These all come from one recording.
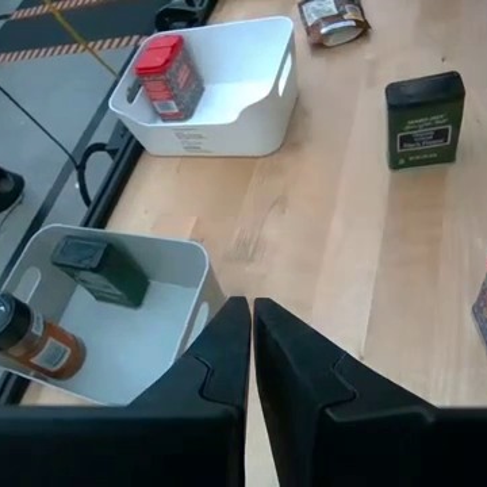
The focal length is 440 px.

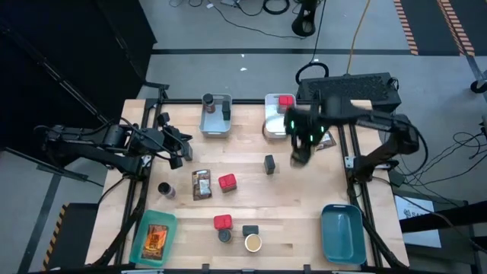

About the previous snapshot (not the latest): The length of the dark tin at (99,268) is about 9.2 centimeters.
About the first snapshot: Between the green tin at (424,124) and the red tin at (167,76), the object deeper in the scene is the red tin.
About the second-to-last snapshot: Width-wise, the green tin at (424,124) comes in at 5.9 centimeters.
